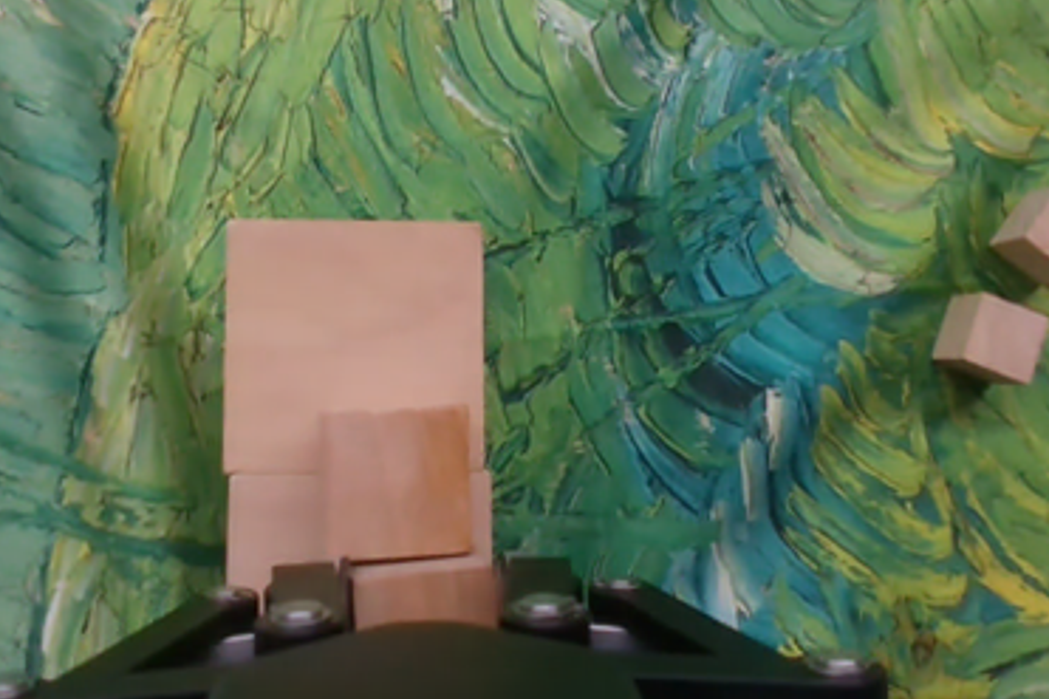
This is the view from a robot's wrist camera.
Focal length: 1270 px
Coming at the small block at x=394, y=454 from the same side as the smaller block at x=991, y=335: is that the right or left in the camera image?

right

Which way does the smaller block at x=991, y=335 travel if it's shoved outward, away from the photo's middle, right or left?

right

